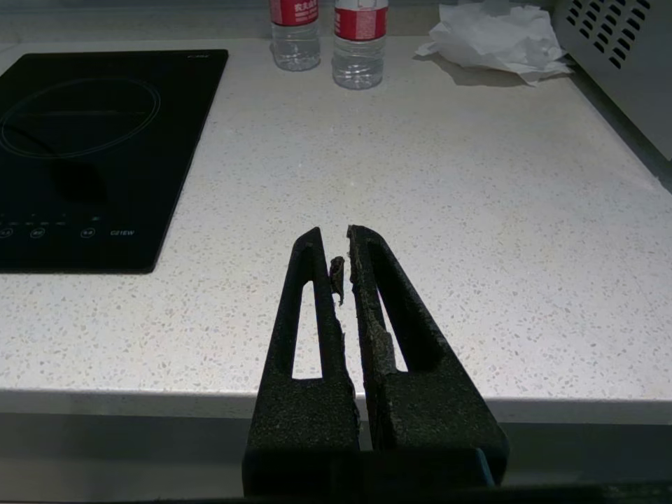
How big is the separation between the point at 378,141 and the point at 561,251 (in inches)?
8.17

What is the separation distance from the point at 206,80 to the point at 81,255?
0.306 m

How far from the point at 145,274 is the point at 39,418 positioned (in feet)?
0.420

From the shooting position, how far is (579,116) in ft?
1.680

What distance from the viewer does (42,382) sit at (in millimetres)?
281

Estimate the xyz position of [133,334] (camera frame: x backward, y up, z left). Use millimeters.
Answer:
(-308, -58, 143)

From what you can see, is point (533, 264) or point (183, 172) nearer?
point (533, 264)

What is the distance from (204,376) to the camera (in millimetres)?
288

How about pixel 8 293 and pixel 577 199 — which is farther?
pixel 577 199

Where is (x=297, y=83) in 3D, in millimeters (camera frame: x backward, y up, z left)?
(-564, 211, 50)

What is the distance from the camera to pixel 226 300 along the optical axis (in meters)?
0.330

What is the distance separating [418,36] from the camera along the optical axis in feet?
2.187

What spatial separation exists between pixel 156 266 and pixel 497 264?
0.882 feet

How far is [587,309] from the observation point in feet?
1.088

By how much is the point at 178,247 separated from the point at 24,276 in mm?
122

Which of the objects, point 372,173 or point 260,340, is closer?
point 260,340

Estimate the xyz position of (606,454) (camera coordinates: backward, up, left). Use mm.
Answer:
(-343, -151, -200)

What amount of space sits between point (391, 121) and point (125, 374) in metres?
0.369

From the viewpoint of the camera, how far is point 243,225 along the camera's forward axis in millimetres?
385

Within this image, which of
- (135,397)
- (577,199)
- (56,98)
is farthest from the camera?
(56,98)

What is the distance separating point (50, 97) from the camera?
53.1 cm

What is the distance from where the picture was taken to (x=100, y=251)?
35.6 centimetres

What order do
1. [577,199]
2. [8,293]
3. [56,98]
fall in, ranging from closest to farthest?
1. [8,293]
2. [577,199]
3. [56,98]
